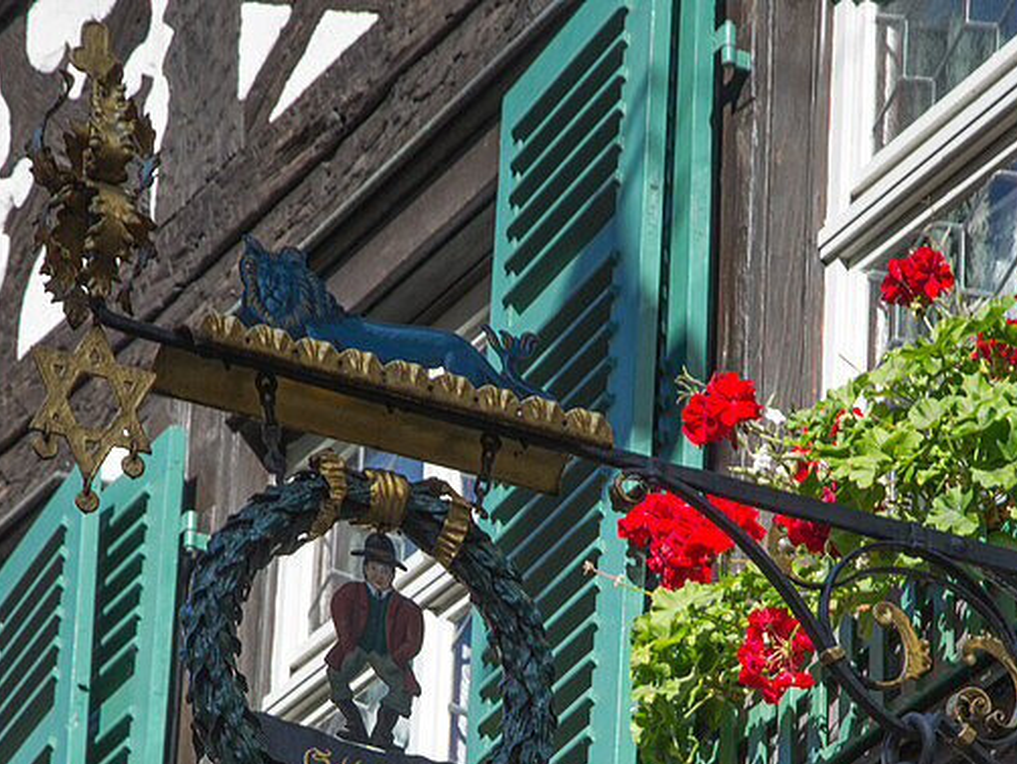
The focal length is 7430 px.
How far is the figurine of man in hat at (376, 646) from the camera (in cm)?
936.3
